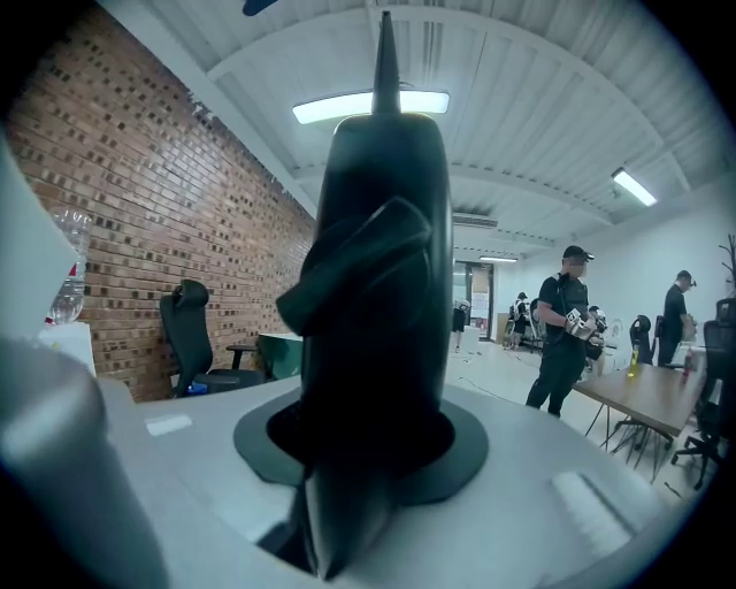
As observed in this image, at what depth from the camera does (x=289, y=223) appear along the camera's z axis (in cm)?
196.1

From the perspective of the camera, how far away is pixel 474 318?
449.2 centimetres

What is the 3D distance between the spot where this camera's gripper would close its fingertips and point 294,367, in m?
1.704

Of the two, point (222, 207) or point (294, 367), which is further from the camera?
point (294, 367)

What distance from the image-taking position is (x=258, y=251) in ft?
4.945

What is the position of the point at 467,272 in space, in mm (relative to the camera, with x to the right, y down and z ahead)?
(2868, -511, 4517)

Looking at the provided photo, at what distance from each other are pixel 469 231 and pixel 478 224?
0.383 meters

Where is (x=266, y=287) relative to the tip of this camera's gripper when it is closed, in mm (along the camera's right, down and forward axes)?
(-1055, -84, 1572)

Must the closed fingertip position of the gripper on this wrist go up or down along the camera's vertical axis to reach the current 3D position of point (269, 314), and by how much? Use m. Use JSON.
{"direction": "down", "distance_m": 0.219}

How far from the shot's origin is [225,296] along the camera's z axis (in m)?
1.182

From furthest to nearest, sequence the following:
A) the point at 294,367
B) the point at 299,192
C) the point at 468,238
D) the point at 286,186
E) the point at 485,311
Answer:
the point at 485,311 → the point at 468,238 → the point at 299,192 → the point at 286,186 → the point at 294,367

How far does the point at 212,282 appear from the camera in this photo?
1.043 m

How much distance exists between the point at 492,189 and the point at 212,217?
10.342 ft

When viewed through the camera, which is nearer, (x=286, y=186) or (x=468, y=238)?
(x=286, y=186)

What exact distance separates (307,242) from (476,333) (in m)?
4.110

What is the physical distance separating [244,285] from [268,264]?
1.284ft

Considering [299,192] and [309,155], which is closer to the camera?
[309,155]

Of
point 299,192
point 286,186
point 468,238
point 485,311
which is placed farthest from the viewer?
point 485,311

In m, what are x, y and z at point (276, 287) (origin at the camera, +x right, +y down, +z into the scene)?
(-1.031, -0.034, 1.847)

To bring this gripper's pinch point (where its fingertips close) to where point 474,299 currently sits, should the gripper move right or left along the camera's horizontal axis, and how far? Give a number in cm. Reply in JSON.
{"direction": "right", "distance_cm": 308.9}

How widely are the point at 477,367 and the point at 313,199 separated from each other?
149.50 inches

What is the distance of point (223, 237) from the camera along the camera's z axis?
110.0cm

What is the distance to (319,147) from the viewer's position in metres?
1.598

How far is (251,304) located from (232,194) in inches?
38.95

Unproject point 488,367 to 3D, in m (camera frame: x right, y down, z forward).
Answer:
(2.012, 1.289, 2.388)

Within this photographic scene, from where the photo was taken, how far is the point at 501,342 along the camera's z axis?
13.166ft

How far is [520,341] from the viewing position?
3407mm
